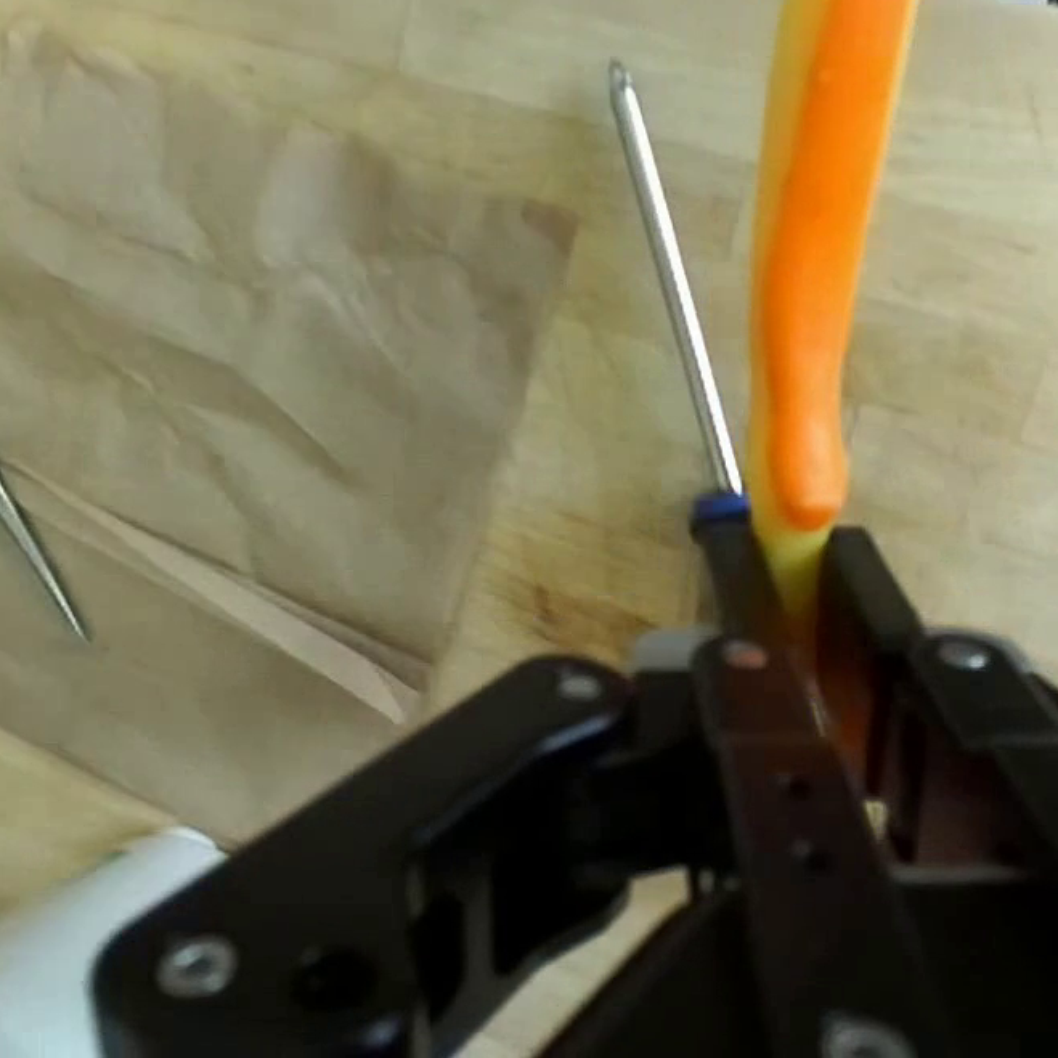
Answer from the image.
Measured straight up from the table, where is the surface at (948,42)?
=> 0.0 in
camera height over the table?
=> 11.1 in
